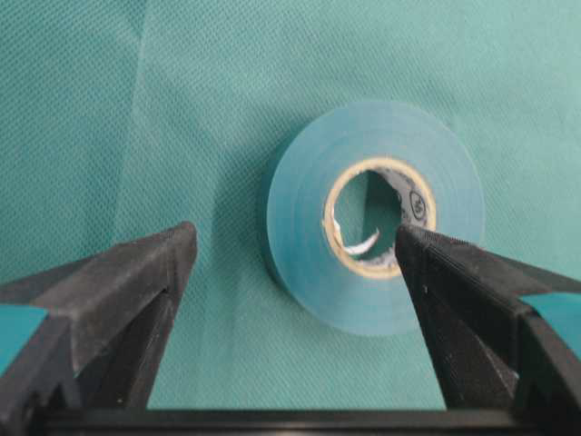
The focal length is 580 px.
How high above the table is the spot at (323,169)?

Its height is 0.017 m.

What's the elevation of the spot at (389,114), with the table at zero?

Its height is 0.017 m.

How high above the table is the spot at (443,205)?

It's 0.018 m up.

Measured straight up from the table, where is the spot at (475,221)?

It's 0.017 m up.

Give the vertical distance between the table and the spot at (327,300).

It's 0.017 m up.

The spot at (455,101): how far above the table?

It's 0.000 m up.

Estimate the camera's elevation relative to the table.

It's 0.176 m up.

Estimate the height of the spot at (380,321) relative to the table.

Its height is 0.018 m.

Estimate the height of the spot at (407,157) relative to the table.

It's 0.017 m up.

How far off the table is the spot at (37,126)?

Its height is 0.000 m.

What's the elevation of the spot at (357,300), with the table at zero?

It's 0.018 m up.

